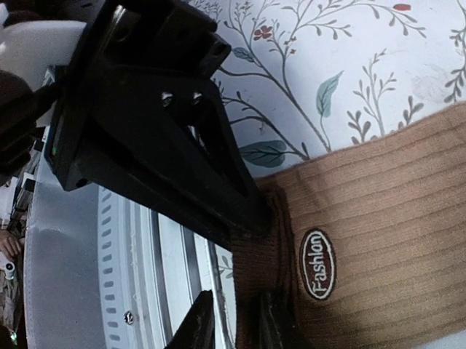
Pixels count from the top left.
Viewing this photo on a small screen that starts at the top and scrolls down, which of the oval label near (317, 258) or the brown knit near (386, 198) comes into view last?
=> The oval label
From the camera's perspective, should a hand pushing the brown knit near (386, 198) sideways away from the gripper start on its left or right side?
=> Left
